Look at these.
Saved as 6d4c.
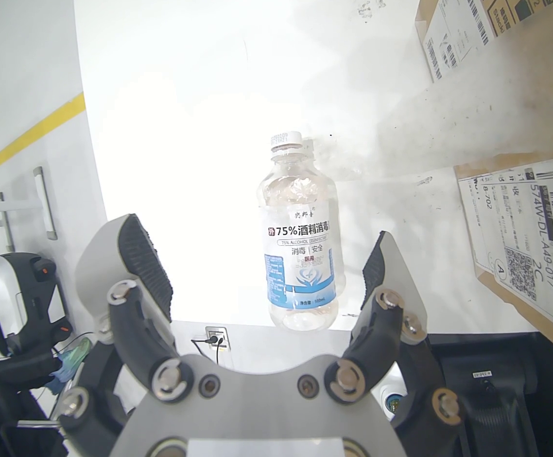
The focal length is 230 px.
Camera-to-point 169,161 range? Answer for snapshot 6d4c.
29.2 cm
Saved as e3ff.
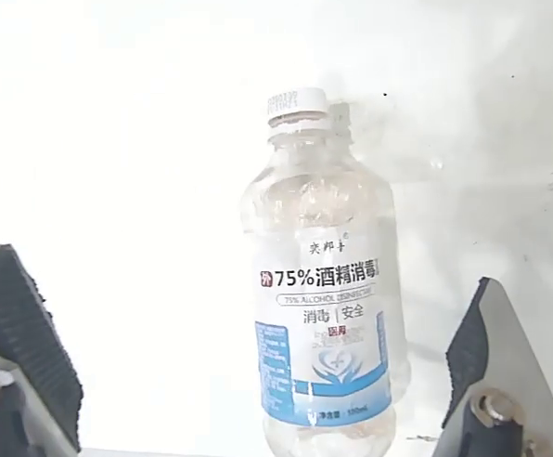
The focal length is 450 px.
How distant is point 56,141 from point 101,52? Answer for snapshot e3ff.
6.9 cm
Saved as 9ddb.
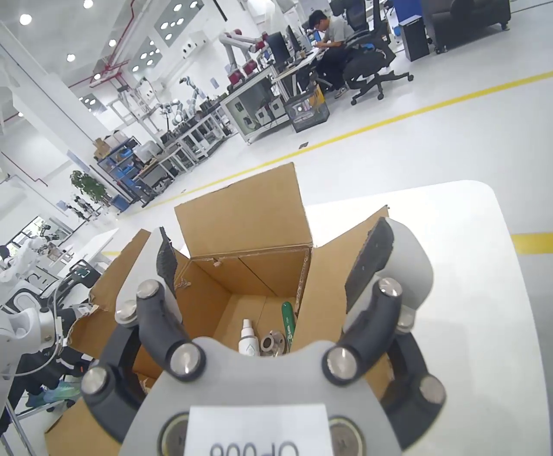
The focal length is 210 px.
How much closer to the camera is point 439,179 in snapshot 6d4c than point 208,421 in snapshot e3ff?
7.6 cm
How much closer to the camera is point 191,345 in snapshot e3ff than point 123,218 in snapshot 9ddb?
475.2 cm
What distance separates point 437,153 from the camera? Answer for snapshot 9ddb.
130.2 cm
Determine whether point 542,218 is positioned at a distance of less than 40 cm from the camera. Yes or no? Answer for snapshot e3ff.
yes
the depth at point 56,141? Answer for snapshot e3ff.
30.6 cm
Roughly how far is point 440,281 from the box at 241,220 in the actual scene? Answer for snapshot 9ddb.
33.1 cm
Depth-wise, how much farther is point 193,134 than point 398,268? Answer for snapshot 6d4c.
17.0 cm
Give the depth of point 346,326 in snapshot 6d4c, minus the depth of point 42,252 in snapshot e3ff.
-5.9 cm
